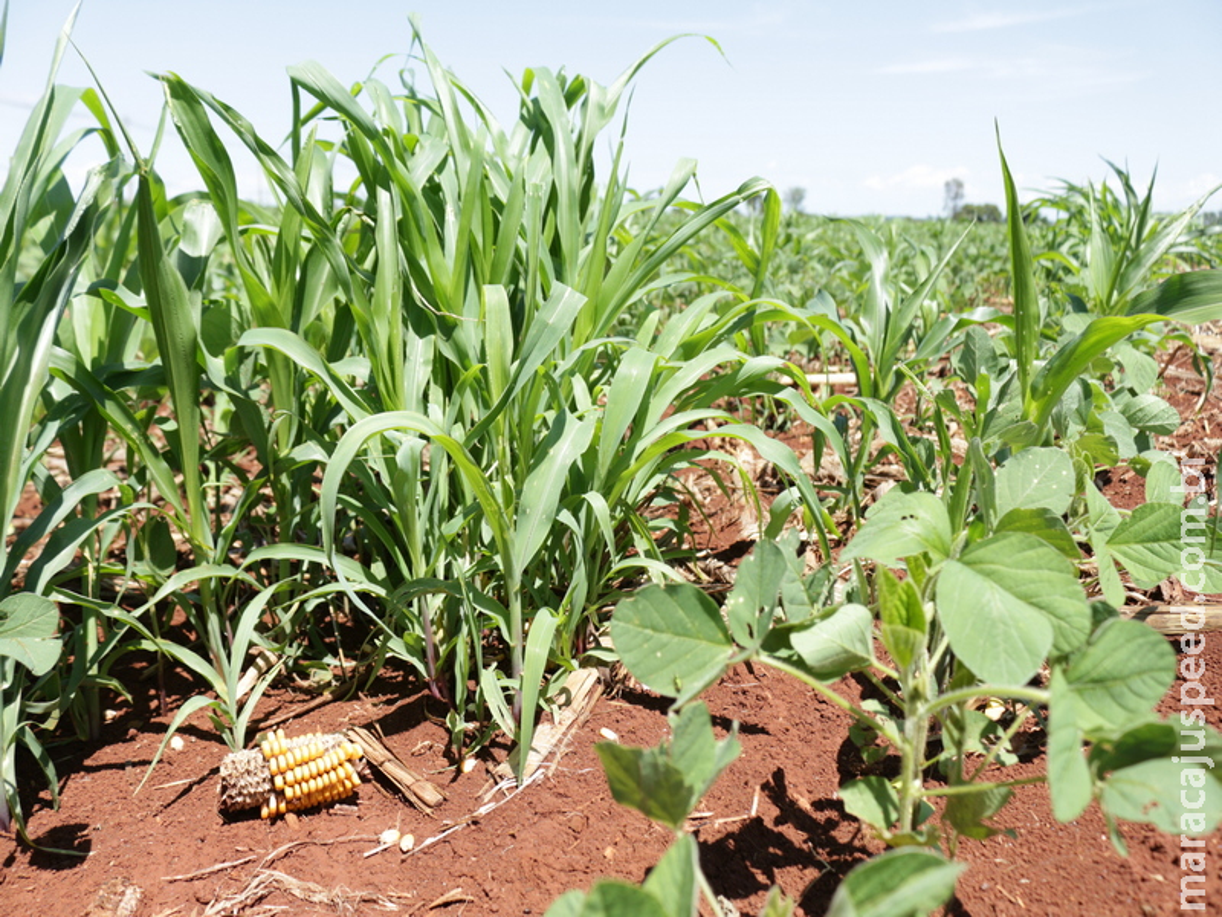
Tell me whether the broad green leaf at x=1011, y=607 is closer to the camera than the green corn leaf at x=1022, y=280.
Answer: yep
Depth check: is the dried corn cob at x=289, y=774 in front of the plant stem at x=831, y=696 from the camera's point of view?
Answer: nope
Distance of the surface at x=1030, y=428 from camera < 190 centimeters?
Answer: yep
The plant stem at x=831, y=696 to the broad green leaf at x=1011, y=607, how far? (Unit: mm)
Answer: around 102 millimeters
